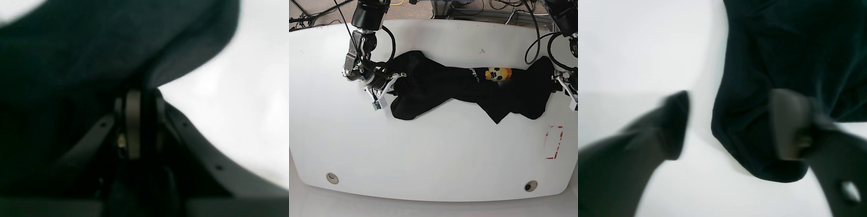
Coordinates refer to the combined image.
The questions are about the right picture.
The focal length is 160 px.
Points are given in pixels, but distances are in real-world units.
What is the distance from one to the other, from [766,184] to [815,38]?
6.79 inches

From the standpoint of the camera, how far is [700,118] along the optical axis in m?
0.20

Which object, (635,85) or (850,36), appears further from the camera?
(635,85)

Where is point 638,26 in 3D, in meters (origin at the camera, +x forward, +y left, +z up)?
(0.193, 0.094, 0.093)

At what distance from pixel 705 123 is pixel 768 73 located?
0.09 metres

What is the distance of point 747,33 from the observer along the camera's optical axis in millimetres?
175

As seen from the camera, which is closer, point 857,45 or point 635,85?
point 857,45

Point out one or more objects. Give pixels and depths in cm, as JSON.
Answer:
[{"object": "T-shirt", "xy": [750, 144], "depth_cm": 18.1}]

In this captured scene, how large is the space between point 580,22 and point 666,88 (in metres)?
0.12

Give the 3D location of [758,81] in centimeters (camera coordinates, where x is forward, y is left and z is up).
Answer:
(17.9, -4.0, 2.9)

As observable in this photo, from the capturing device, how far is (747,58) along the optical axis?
0.18 m

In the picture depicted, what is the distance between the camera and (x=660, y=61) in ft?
0.64

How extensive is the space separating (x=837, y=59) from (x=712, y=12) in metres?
0.14

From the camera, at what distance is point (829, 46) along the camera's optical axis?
5.93 inches

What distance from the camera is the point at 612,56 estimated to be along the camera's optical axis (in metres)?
0.20

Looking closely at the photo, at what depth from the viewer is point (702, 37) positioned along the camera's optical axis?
0.18 metres

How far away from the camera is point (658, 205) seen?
0.22 metres
